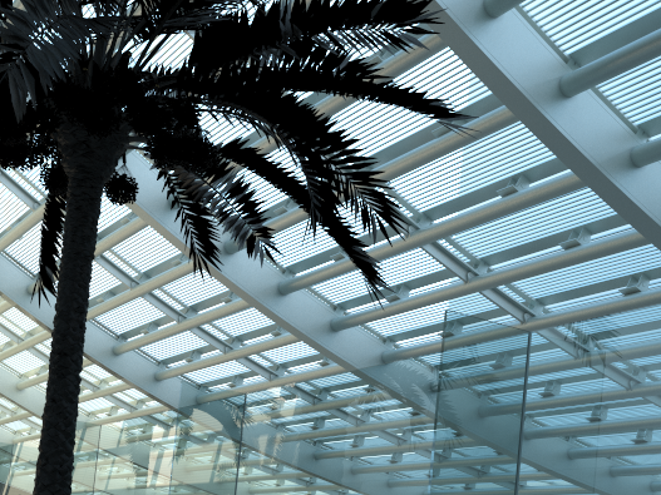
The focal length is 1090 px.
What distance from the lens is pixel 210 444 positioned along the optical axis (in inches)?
295

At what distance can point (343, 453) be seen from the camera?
6.50m

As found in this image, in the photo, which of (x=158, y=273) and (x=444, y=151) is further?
(x=158, y=273)

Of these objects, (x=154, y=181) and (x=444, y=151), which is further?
(x=154, y=181)

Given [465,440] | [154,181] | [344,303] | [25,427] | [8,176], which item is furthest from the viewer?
[25,427]

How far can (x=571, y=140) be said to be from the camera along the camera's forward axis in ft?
32.6

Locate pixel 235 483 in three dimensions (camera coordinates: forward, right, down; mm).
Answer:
(7523, -654, 1619)

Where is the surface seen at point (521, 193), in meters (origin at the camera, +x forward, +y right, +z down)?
(11.43, 1.86, -0.49)

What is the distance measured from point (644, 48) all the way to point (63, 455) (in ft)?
17.8

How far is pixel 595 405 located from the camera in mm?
4933

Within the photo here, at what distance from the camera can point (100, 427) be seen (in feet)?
32.8

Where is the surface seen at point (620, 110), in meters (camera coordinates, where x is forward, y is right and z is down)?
(10.44, 2.51, -1.13)

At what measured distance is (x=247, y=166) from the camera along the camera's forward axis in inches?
345

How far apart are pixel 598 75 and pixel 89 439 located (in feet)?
17.5

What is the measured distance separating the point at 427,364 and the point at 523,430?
904mm

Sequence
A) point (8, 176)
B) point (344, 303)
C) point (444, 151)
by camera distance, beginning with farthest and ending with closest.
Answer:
point (8, 176), point (344, 303), point (444, 151)

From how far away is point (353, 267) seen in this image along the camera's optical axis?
45.4 feet

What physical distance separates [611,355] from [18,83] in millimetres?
3441

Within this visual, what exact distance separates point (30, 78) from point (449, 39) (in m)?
4.38

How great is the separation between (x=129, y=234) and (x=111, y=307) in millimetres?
2862

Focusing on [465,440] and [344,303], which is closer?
[465,440]

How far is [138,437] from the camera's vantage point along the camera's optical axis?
9.20 m

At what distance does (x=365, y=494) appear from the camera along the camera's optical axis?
6.20 meters
